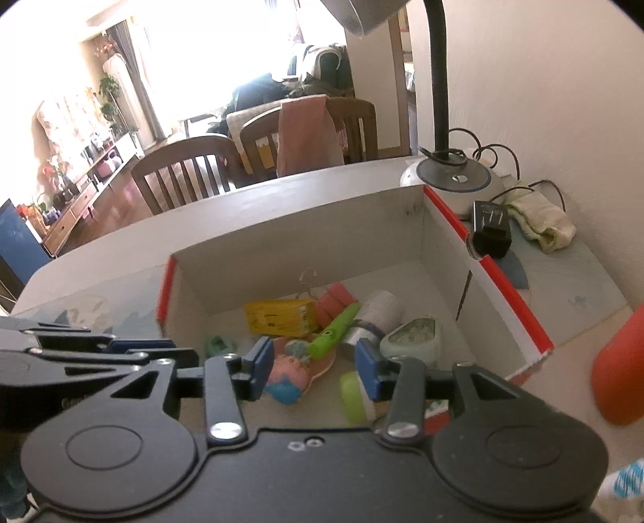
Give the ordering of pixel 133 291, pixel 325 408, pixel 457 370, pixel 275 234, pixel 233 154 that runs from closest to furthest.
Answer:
pixel 457 370 < pixel 325 408 < pixel 275 234 < pixel 133 291 < pixel 233 154

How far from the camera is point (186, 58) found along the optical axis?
334.0cm

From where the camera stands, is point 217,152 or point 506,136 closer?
point 506,136

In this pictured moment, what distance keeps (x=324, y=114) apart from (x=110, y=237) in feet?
2.38

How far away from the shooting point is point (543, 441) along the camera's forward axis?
1.68 inches

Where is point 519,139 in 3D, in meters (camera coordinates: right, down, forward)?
(0.417, -0.278, 0.465)

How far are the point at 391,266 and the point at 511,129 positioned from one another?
0.45 m

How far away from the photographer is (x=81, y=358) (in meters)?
0.10

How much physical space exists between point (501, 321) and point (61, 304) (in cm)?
72.0

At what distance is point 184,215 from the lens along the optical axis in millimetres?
557

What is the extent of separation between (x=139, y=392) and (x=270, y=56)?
483.8 centimetres

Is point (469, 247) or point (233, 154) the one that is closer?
point (469, 247)

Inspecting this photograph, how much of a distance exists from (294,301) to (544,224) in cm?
37.2

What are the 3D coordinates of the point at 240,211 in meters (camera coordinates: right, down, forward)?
(-0.134, -0.113, 0.518)

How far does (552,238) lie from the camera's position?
319mm

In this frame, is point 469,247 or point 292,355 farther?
point 292,355

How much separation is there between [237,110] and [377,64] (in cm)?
98.5

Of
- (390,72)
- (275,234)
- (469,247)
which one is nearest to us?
(469,247)

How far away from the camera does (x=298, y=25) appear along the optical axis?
3.22 m

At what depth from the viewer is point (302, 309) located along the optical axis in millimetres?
275

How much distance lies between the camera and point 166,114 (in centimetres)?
389.1

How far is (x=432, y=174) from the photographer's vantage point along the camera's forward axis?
0.43 metres

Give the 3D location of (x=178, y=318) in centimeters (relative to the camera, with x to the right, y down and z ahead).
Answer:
(-12.9, 4.0, 26.0)
